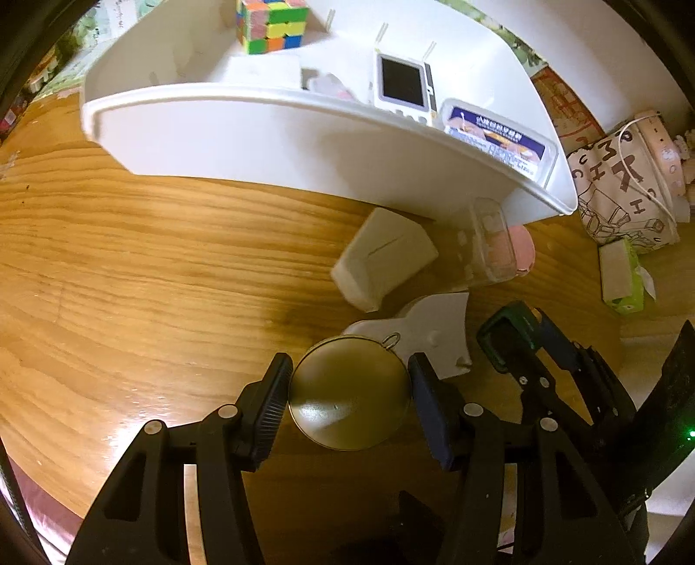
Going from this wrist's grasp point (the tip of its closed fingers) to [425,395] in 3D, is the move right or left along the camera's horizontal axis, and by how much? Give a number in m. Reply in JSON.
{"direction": "right", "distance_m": 0.028}

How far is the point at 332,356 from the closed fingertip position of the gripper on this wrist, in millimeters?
35

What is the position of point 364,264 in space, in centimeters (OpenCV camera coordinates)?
(0.9, -1.4, 14.0)

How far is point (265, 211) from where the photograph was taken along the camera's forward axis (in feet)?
0.489

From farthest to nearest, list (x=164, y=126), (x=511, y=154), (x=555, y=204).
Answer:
1. (x=511, y=154)
2. (x=555, y=204)
3. (x=164, y=126)

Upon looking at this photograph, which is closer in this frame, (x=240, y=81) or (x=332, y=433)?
(x=332, y=433)

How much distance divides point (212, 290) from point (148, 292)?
0.139 ft

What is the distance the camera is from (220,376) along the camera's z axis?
133 mm

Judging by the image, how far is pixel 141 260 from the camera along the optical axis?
125 mm

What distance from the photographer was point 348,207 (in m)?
0.163

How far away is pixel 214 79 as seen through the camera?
148 mm

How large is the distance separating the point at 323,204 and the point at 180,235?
0.090m

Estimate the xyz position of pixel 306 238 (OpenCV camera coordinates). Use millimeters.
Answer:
(-24, -31, 155)

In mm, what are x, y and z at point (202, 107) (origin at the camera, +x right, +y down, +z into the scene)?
(-56, -72, 75)

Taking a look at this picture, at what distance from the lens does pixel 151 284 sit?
127mm

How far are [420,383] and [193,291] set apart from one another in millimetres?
126

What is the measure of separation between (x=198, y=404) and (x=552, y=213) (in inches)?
9.29

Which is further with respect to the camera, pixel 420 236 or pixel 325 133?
pixel 420 236

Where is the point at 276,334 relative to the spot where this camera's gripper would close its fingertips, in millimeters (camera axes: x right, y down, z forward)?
(-39, -11, 14)

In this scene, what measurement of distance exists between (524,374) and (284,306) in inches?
5.52

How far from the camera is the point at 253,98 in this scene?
0.241 feet

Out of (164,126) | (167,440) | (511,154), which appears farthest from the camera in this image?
(511,154)

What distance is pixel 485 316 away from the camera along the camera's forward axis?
0.173m

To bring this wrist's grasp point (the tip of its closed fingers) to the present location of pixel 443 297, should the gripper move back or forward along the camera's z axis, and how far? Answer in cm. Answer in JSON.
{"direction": "forward", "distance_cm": 2.6}

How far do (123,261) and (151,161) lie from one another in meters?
0.063

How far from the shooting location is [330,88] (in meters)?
0.143

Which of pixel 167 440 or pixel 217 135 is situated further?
pixel 217 135
